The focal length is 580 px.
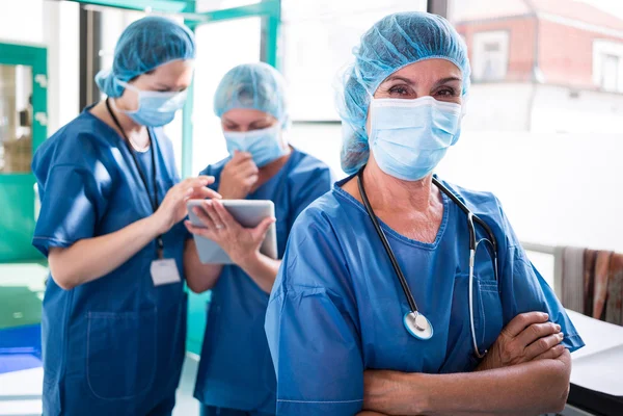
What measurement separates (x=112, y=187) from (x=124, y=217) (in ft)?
0.29

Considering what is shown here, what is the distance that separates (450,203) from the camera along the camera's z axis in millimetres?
1178

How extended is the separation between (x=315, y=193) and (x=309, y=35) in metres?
1.59

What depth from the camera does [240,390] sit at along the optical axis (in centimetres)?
167

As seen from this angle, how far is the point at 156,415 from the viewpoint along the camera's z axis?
1.73 m

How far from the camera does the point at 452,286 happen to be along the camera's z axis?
1.05m

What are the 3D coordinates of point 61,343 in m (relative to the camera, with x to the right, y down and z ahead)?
(-0.67, 0.37, 1.56)

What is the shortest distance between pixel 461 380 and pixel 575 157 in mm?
1422

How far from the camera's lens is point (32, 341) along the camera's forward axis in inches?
141

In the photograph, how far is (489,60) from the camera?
7.68 ft

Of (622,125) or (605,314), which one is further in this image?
(622,125)

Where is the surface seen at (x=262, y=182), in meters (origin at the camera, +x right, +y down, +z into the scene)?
(-0.15, -0.08, 1.82)

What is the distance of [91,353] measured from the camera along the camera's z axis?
156cm

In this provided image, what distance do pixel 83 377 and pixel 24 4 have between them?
13.0 feet

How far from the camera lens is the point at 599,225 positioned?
2.07 metres

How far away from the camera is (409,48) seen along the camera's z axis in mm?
1069

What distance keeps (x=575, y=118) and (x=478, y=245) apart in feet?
4.09

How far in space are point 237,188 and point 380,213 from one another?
76 centimetres

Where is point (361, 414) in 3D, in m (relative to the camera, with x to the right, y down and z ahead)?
(0.08, 0.35, 0.97)

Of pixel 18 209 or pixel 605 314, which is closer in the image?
pixel 605 314

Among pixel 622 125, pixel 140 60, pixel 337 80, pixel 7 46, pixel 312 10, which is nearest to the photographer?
pixel 337 80

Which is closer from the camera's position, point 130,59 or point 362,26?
point 130,59

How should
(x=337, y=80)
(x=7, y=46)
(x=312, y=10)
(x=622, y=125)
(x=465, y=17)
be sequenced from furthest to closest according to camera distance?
(x=7, y=46) > (x=312, y=10) > (x=465, y=17) > (x=622, y=125) > (x=337, y=80)
